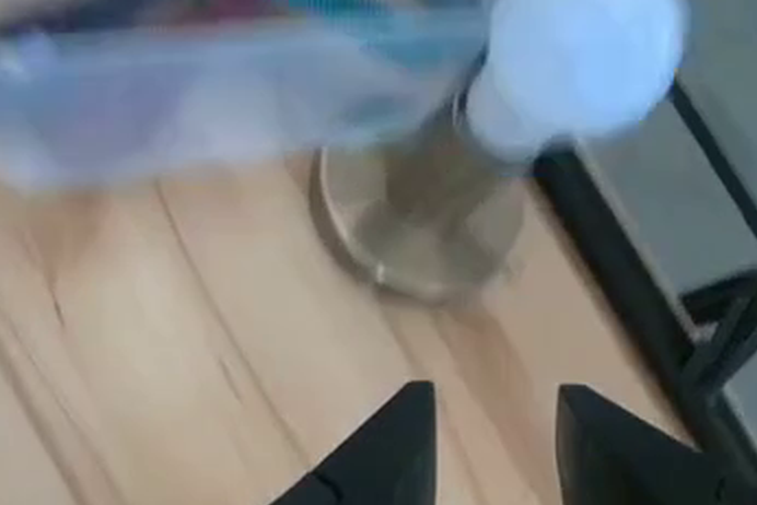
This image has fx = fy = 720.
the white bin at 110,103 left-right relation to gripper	left
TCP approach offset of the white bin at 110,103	116 mm
